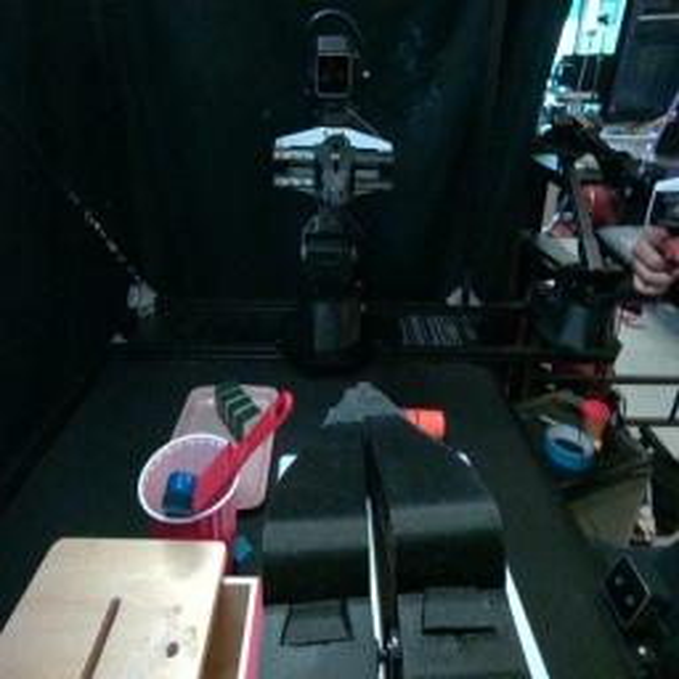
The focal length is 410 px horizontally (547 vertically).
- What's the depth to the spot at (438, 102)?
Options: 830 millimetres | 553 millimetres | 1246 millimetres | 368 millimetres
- 830 millimetres
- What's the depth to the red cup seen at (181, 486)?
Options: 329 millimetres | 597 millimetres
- 329 millimetres
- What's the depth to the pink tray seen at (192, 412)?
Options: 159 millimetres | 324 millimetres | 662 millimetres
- 662 millimetres
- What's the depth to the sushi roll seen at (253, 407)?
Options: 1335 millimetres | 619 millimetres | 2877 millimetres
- 619 millimetres
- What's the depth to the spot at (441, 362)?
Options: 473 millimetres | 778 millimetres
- 778 millimetres
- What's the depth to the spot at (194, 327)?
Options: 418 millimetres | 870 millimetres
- 870 millimetres
